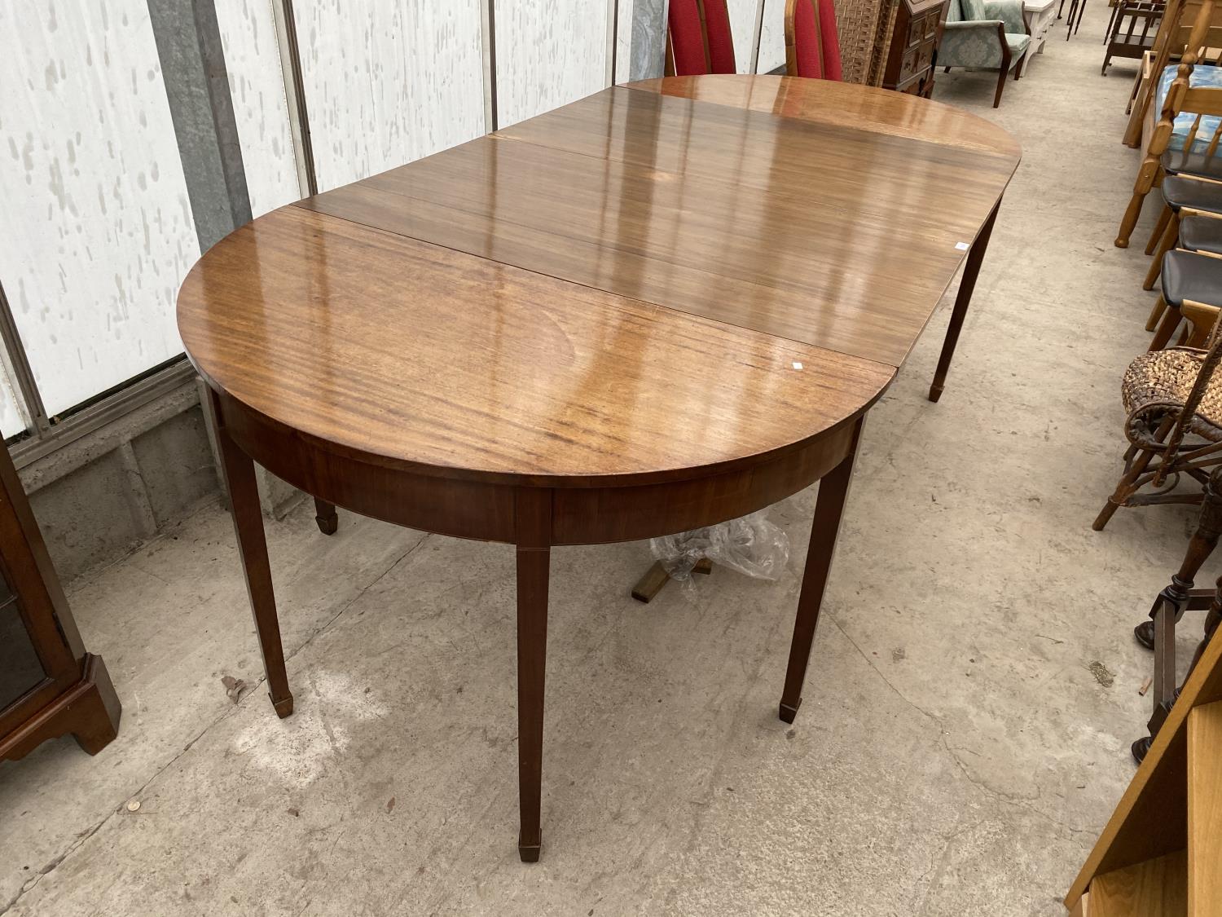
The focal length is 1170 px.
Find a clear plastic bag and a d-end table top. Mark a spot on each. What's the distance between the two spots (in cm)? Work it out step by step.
Clear plastic bag: at (726, 548), depth ≈ 315.1 cm
D-end table top: at (606, 285), depth ≈ 229.4 cm
Gap in the image plane ≈ 66.2 cm
Depth gap = 315.1 − 229.4 = 85.7 cm
Total distance = √(gap in the image plane² + depth gap²) = √(66.2² + 85.7²) = 108.3 cm
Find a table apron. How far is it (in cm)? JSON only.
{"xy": [498, 498], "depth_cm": 187.2}
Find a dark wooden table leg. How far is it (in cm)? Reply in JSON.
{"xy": [530, 660], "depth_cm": 211.1}
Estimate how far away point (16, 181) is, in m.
2.535
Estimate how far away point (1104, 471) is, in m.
3.632
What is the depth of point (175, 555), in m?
3.061
